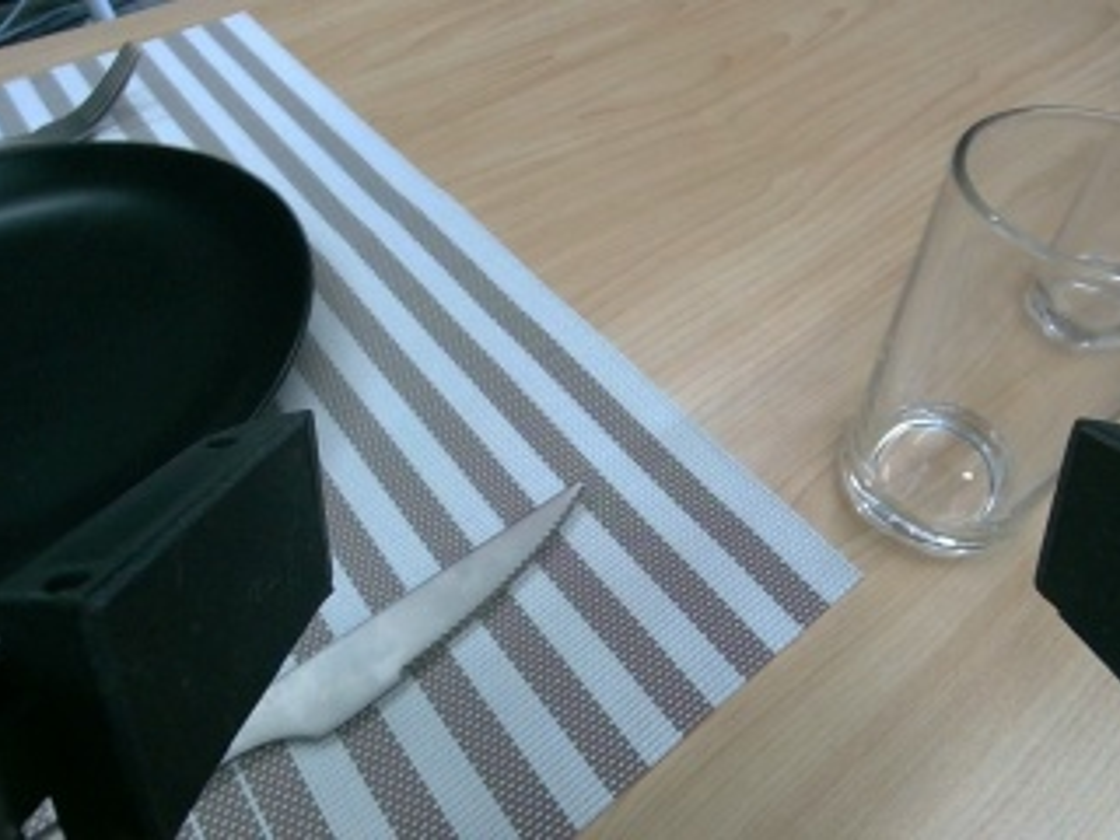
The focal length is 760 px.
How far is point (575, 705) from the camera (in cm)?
19.8
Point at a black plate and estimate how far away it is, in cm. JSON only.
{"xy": [96, 271], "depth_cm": 28.6}
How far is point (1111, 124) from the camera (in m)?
0.17
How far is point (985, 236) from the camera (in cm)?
15.0
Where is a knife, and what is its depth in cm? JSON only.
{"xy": [337, 684], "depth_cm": 19.6}
